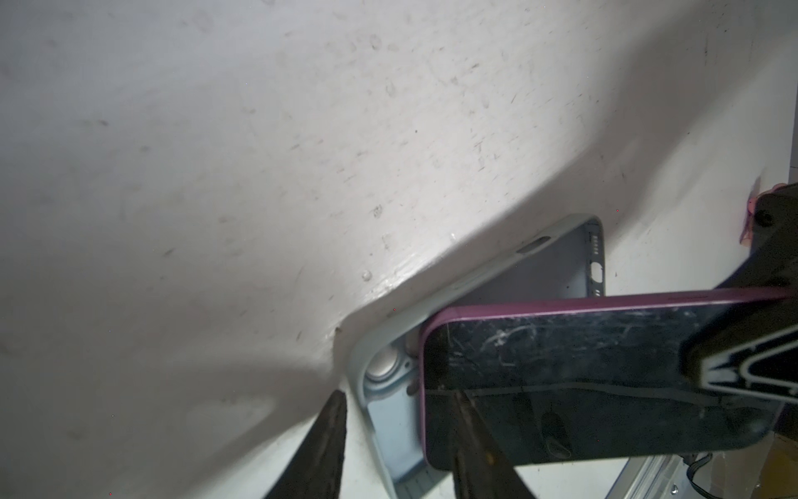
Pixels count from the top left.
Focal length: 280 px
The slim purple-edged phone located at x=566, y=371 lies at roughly 10.4 cm from the camera.
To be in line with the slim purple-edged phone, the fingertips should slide 6.4 cm to the right.
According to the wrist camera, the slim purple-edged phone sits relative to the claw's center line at 0.1 cm up.
